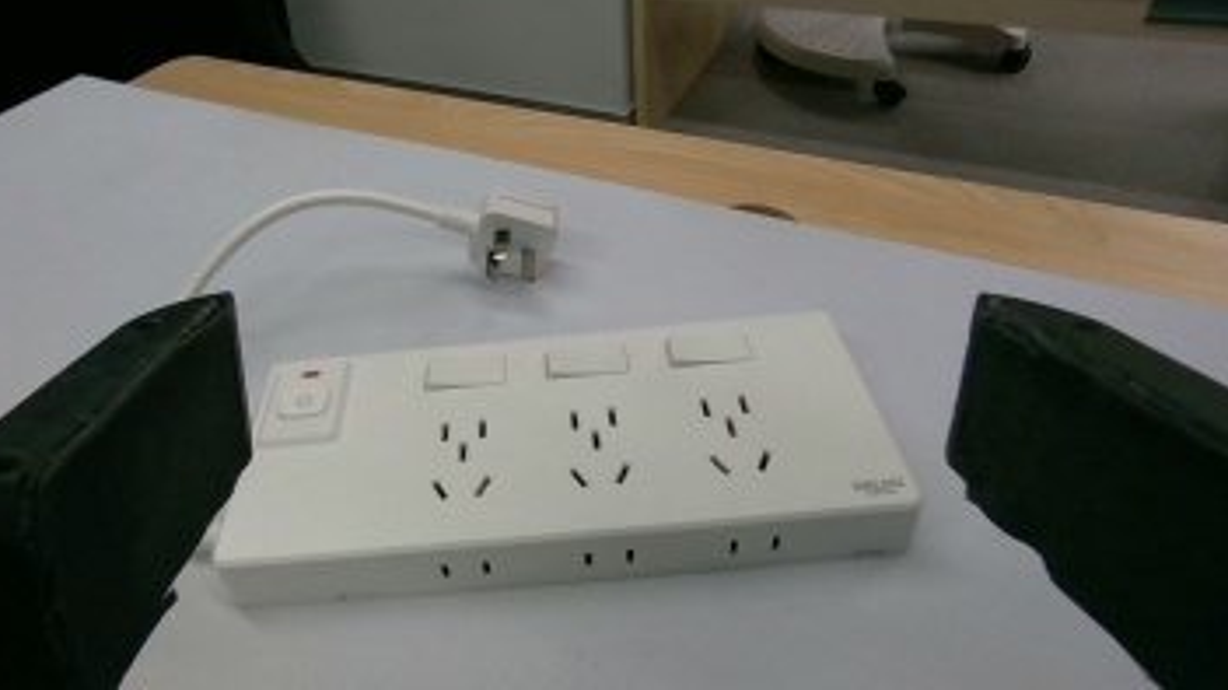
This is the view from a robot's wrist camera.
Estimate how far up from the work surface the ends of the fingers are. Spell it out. six inches
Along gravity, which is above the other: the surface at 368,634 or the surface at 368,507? the surface at 368,507
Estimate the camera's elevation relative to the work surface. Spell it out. nine inches
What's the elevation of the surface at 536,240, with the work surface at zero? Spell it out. one inch
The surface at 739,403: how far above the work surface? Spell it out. one inch
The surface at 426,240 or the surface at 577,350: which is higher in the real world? the surface at 577,350
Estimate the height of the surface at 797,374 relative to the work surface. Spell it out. one inch
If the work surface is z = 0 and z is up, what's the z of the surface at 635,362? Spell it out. one inch
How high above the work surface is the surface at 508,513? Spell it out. one inch
